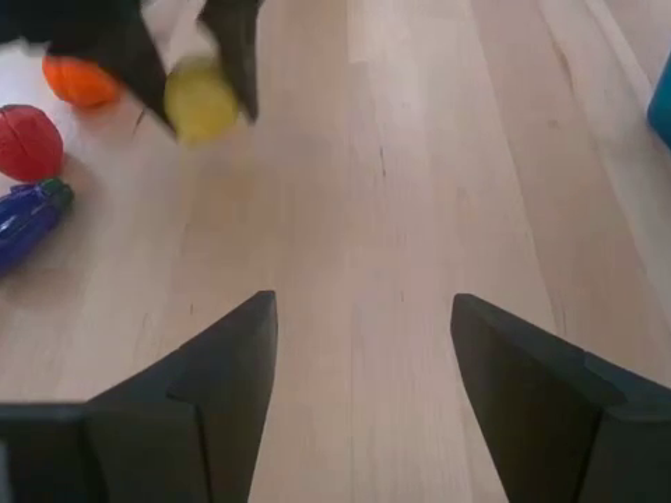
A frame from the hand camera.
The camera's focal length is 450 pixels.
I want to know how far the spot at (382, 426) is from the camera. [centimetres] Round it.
19 cm

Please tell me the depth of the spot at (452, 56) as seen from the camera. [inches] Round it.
13 in

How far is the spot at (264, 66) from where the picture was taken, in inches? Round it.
13 in

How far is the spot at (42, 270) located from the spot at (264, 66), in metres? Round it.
0.20 m

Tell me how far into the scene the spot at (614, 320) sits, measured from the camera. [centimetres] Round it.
21 cm

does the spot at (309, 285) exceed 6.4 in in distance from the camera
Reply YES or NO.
YES

